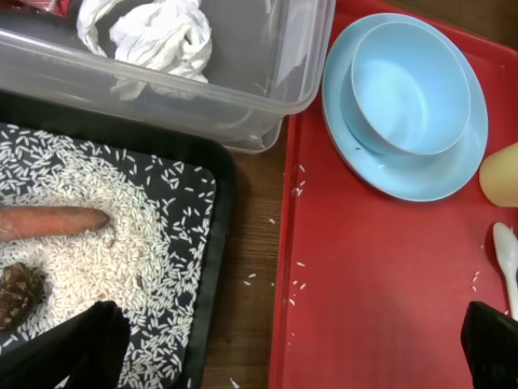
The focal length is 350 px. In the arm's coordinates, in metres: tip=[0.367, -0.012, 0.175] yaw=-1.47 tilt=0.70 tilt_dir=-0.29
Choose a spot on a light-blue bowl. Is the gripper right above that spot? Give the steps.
Light-blue bowl: at (406, 90)
Spot straight below the gripper: (221, 283)
Offset right in the picture ≈ 0.175 m
Offset up in the picture ≈ 0.186 m
Picture right, in the arm's axes = (cos(yaw), sin(yaw)) = (cos(-1.47), sin(-1.47)) = (0.101, -0.995)
Picture up, in the arm's axes = (-sin(yaw), cos(yaw)) = (0.995, 0.101)
Move = offset right × picture right + offset up × picture up = 0.175 × (0.101, -0.995) + 0.186 × (0.995, 0.101) = (0.203, -0.155) m
Target = tip + move = (0.367, -0.012) + (0.203, -0.155) = (0.570, -0.167) m
Length of the move = √(0.203² + (-0.155)²) = 0.255 m
Lined up (within 0.02 m)? 0.255 ≥ 0.02, so no
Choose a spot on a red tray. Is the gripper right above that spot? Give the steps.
Red tray: at (392, 253)
Spot straight below the gripper: (221, 283)
Offset right in the picture ≈ 0.155 m
Offset up in the picture ≈ 0.025 m
Picture right, in the arm's axes = (cos(yaw), sin(yaw)) = (cos(-1.47), sin(-1.47)) = (0.101, -0.995)
Picture up, in the arm's axes = (-sin(yaw), cos(yaw)) = (0.995, 0.101)
Move = offset right × picture right + offset up × picture up = 0.155 × (0.101, -0.995) + 0.025 × (0.995, 0.101) = (0.041, -0.152) m
Target = tip + move = (0.367, -0.012) + (0.041, -0.152) = (0.408, -0.164) m
Length of the move = √(0.041² + (-0.152)²) = 0.157 m
Lined up (within 0.02 m)? 0.157 ≥ 0.02, so no
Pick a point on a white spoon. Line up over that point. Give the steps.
White spoon: at (508, 253)
Spot straight below the gripper: (221, 283)
Offset right in the picture ≈ 0.289 m
Offset up in the picture ≈ 0.026 m
Picture right, in the arm's axes = (cos(yaw), sin(yaw)) = (cos(-1.47), sin(-1.47)) = (0.101, -0.995)
Picture up, in the arm's axes = (-sin(yaw), cos(yaw)) = (0.995, 0.101)
Move = offset right × picture right + offset up × picture up = 0.289 × (0.101, -0.995) + 0.026 × (0.995, 0.101) = (0.055, -0.285) m
Target = tip + move = (0.367, -0.012) + (0.055, -0.285) = (0.422, -0.297) m
Length of the move = √(0.055² + (-0.285)²) = 0.290 m
Lined up to begin with (within 0.02 m)? 0.290 ≥ 0.02, so no
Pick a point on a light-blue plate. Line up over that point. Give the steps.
Light-blue plate: at (416, 177)
Spot straight below the gripper: (221, 283)
Offset right in the picture ≈ 0.182 m
Offset up in the picture ≈ 0.097 m
Picture right, in the arm's axes = (cos(yaw), sin(yaw)) = (cos(-1.47), sin(-1.47)) = (0.101, -0.995)
Picture up, in the arm's axes = (-sin(yaw), cos(yaw)) = (0.995, 0.101)
Move = offset right × picture right + offset up × picture up = 0.182 × (0.101, -0.995) + 0.097 × (0.995, 0.101) = (0.115, -0.171) m
Target = tip + move = (0.367, -0.012) + (0.115, -0.171) = (0.482, -0.183) m
Length of the move = √(0.115² + (-0.171)²) = 0.206 m
Lined up to begin with (within 0.02 m)? 0.206 ≥ 0.02, so no
